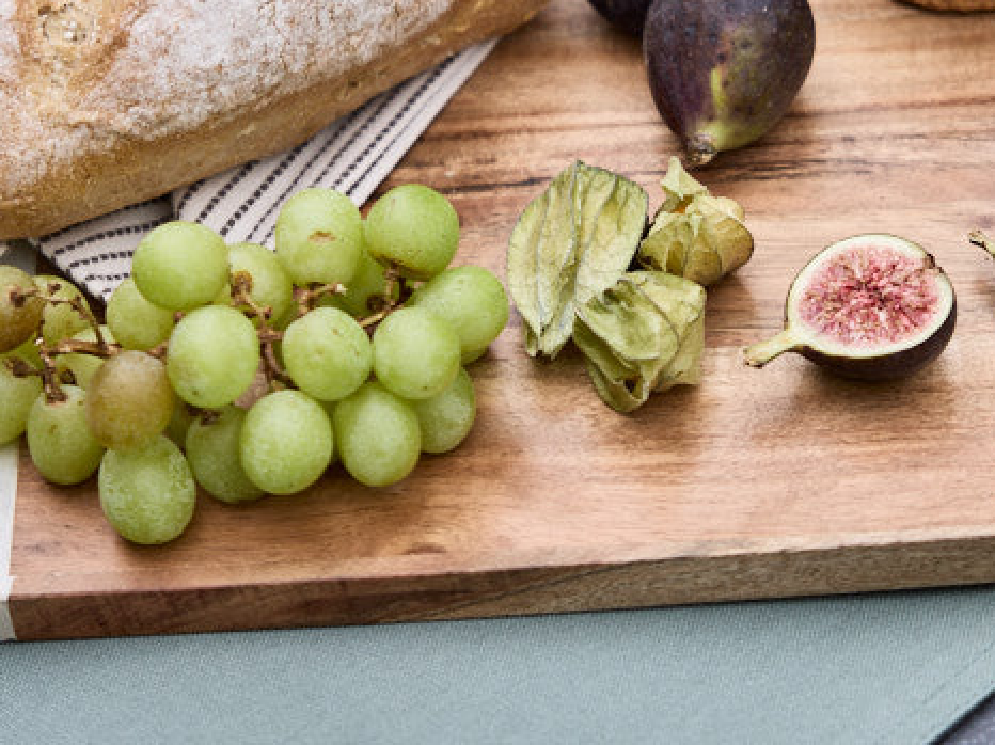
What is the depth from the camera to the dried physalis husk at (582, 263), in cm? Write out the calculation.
Edges: (646, 195), (525, 344)
Real span across the view ≈ 4.7 cm
Span in pixels = √((646 − 525)² + (344 − 195)²) = 192 px
Focal length ≈ 3860 px
Distance = focal length × real span ÷ span in pixels = 3860 × 4.7 ÷ 192 = 94.5 cm
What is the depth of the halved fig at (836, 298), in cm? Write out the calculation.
Edges: (750, 347), (942, 347)
Real span across the view ≈ 4.6 cm
Span in pixels = 942 − 750 = 192 px
Distance = focal length × real span ÷ span in pixels = 3860 × 4.6 ÷ 192 = 92.5 cm
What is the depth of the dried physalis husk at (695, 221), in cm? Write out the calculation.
Edges: (678, 157), (642, 264)
Real span across the view ≈ 2.7 cm
Span in pixels = √((678 − 642)² + (264 − 157)²) = 113 px
Distance = focal length × real span ÷ span in pixels = 3860 × 2.7 ÷ 113 = 92.2 cm
